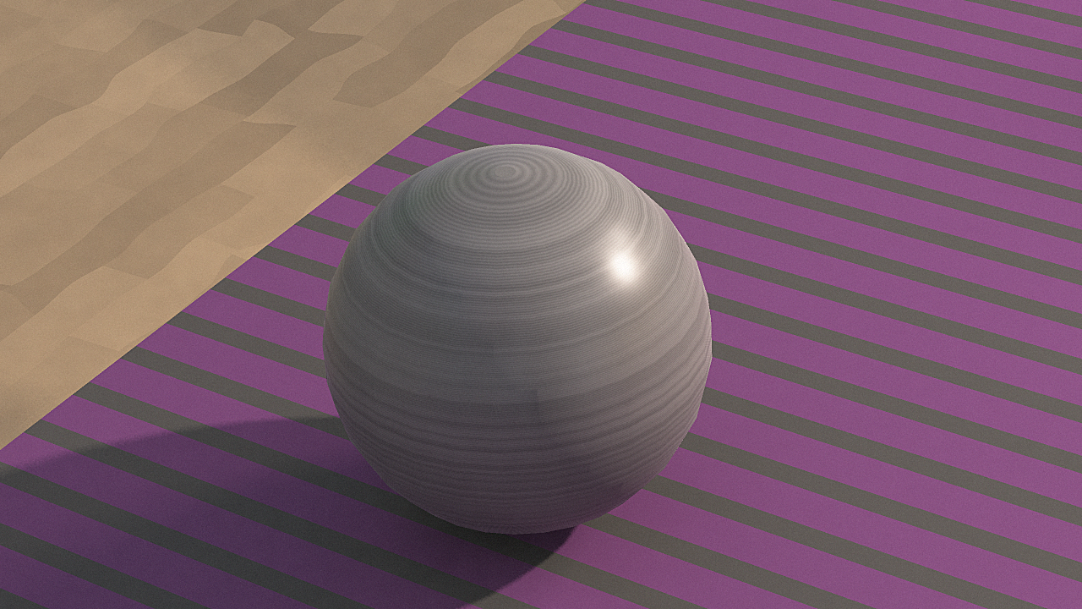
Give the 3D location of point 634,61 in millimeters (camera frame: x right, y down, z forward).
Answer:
(21, -55, 632)

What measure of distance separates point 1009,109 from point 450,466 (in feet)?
0.65

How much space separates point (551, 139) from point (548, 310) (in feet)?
0.52

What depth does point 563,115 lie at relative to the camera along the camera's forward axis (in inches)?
24.15

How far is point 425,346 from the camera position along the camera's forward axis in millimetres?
452

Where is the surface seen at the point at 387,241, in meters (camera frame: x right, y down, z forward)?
(-0.025, -0.010, 0.462)

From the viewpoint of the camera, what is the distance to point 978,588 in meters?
0.47

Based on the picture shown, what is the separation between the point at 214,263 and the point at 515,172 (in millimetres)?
1417

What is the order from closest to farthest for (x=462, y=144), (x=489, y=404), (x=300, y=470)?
(x=489, y=404)
(x=300, y=470)
(x=462, y=144)

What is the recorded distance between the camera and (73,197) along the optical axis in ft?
6.39

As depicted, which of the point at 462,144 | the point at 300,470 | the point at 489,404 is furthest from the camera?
the point at 462,144

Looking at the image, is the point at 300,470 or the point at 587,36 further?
the point at 587,36

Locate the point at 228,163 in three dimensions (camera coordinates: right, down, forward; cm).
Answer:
(-21.9, -9.9, 197.3)

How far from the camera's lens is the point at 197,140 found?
2003mm

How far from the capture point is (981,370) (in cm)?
52.4

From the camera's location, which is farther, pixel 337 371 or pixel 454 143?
pixel 454 143

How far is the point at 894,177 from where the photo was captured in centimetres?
58.4

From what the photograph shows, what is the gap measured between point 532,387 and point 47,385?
52.86 inches

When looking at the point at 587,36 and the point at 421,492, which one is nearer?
the point at 421,492

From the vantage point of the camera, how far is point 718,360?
0.53 metres

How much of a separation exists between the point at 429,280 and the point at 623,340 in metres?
0.03

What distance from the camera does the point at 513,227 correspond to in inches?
17.89
